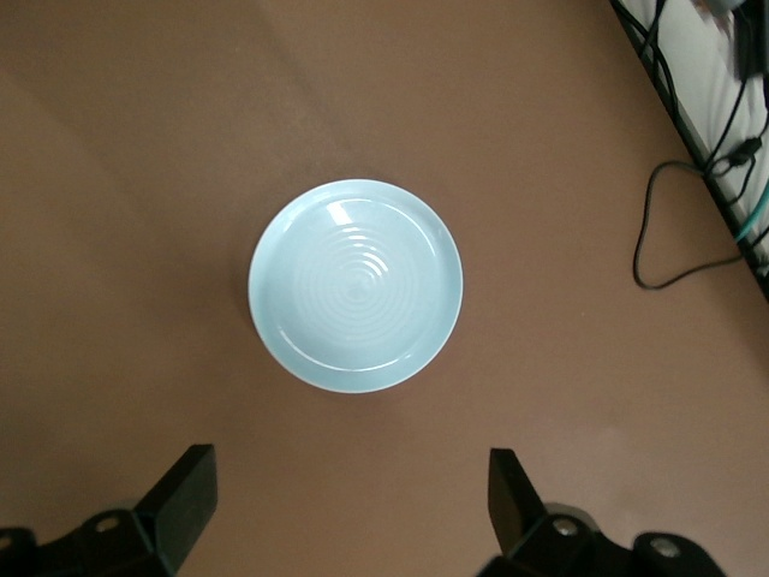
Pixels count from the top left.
The width of the plate at (356, 271) is 0.18m.
Along the camera's viewing axis, the plate at (356, 271) is 0.41m out.
